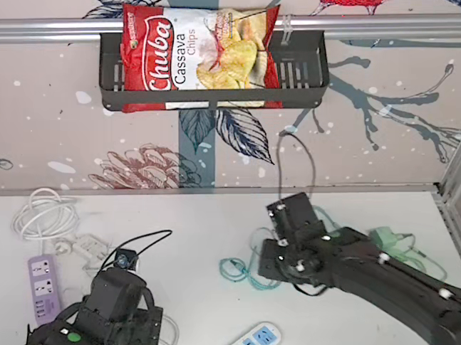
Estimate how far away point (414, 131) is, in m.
1.179
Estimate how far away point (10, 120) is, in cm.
113.3
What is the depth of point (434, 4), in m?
0.961
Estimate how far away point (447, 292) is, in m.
0.561
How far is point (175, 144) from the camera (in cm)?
120.8
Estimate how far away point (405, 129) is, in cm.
117.8
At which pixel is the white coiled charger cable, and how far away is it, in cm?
(54, 216), 119.5 cm
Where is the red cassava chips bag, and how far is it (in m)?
(163, 47), 0.909 m
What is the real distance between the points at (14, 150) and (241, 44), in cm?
59.5
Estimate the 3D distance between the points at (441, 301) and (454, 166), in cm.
83.0
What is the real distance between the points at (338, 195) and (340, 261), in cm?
64.3
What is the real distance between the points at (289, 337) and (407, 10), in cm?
65.4
